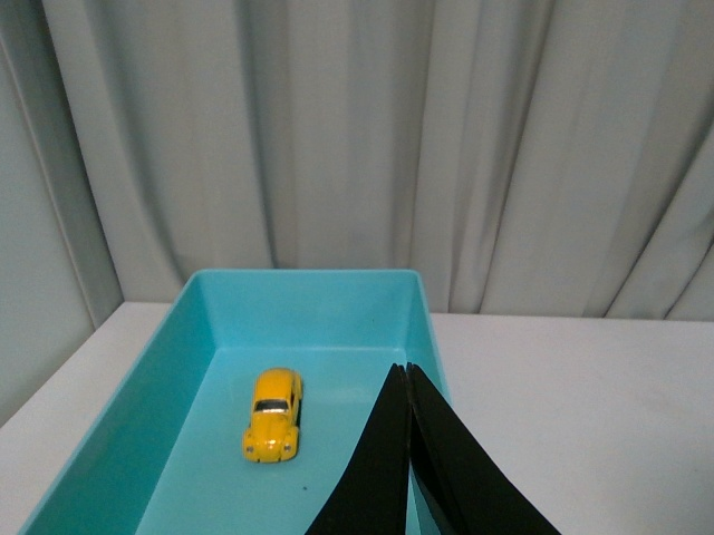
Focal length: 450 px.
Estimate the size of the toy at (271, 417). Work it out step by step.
Physical size ≈ 8.9 cm
Opposite edges: (268, 461), (276, 368)
Size in the image = √((276 - 268)² + (461 - 368)²) = 93 px
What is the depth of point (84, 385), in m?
0.473
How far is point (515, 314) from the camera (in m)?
0.591
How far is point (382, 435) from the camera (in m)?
0.075
